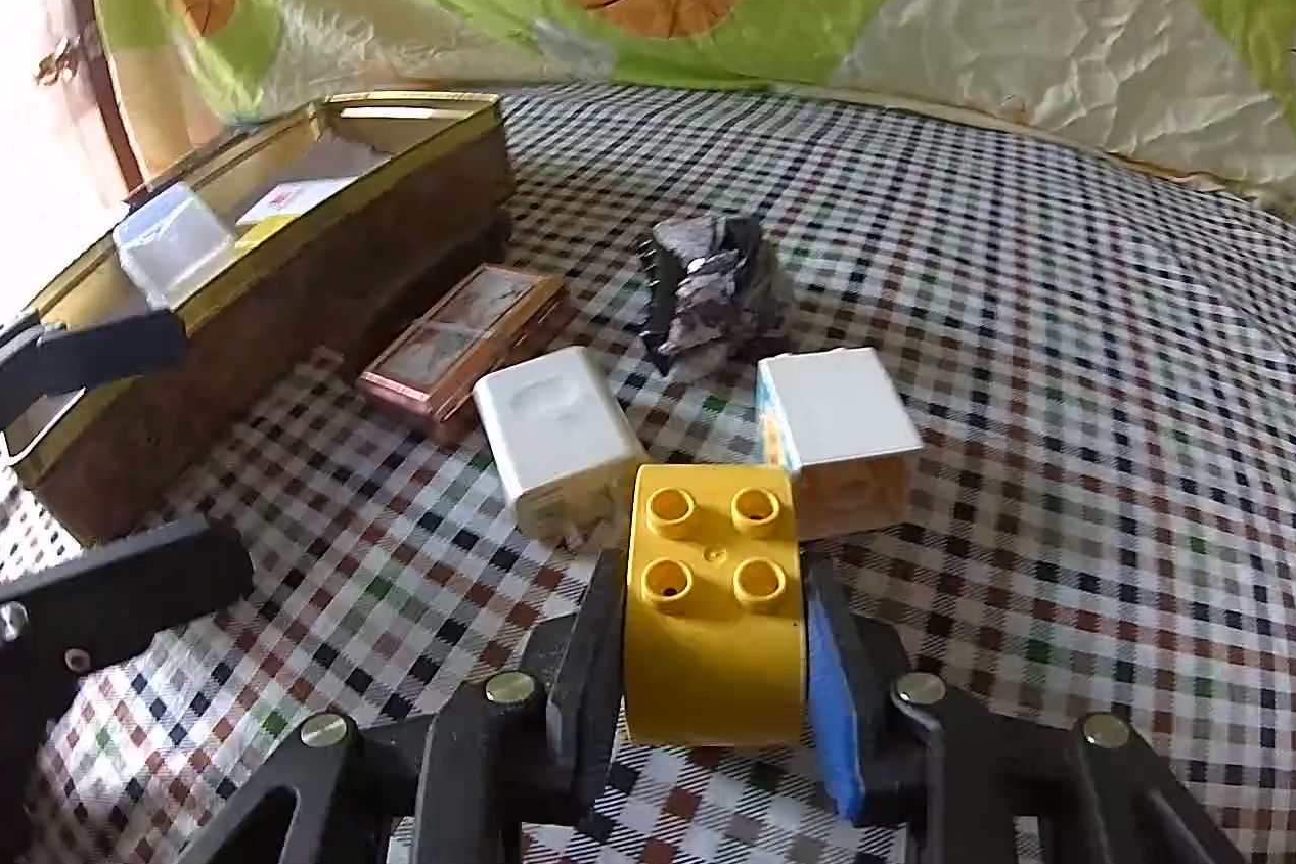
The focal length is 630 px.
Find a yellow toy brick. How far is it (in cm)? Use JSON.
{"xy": [715, 589], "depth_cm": 10.5}
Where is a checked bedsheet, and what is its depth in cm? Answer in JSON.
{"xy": [1199, 506], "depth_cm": 15.7}
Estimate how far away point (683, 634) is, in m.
0.10
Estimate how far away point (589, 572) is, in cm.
15.3
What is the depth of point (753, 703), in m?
0.10
